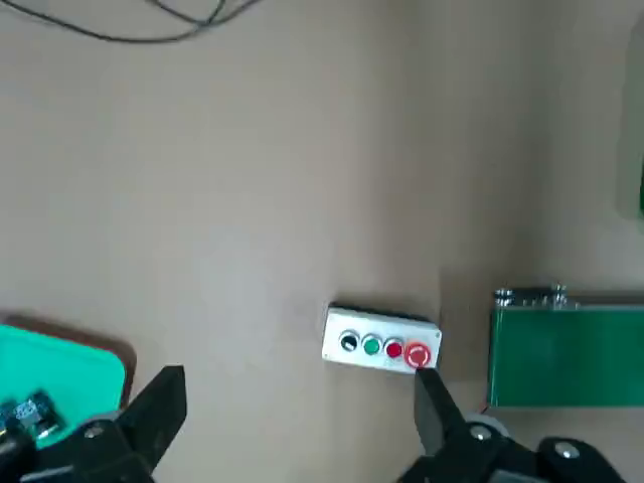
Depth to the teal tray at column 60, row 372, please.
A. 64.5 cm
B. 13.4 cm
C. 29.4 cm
A
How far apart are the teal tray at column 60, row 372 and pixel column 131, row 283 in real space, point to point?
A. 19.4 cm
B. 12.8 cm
A
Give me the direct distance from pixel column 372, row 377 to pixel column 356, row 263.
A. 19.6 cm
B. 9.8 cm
A
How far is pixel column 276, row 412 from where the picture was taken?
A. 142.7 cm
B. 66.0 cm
B
